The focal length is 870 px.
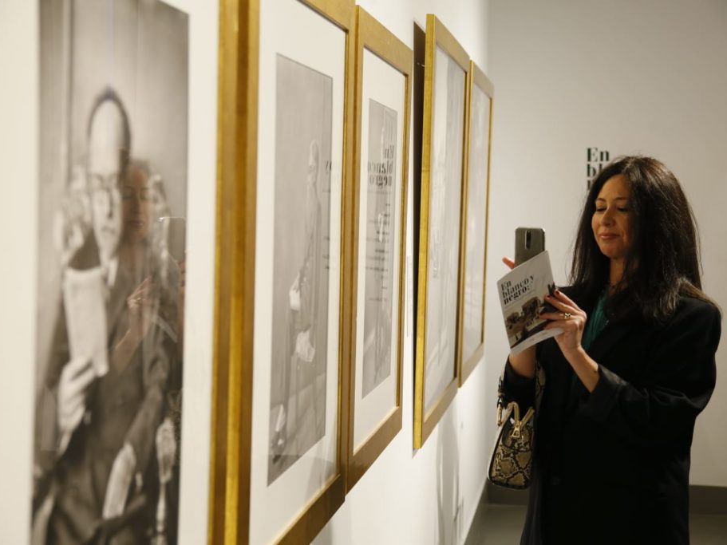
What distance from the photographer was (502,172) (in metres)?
6.13

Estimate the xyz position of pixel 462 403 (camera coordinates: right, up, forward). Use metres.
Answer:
(0.54, -0.71, 4.75)

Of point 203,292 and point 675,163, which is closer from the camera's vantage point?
point 203,292

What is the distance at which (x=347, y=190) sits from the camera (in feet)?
6.25

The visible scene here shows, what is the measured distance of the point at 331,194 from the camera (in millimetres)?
1795

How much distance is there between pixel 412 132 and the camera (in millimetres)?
2840

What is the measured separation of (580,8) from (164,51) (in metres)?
5.51

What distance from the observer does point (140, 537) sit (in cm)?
103

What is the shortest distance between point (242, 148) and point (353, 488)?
1.23 metres

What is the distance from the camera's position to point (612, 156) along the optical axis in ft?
19.8

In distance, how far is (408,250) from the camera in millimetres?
2883

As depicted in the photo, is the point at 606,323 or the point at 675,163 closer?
the point at 606,323

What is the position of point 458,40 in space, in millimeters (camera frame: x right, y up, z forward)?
(455, 1112, 4167)

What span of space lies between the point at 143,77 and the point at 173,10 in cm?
12

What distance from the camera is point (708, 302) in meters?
2.82

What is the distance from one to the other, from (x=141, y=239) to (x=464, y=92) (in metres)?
3.00

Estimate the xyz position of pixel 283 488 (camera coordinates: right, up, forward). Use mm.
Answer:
(-145, -393, 1585)

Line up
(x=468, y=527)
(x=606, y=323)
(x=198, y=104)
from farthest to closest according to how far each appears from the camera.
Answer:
(x=468, y=527) → (x=606, y=323) → (x=198, y=104)

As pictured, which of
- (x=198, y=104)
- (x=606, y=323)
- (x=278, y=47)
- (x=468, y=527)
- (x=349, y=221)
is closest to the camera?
(x=198, y=104)

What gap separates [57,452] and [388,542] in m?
2.08

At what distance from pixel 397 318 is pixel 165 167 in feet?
5.35

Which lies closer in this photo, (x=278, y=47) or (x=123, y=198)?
(x=123, y=198)

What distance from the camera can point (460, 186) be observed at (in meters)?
3.80
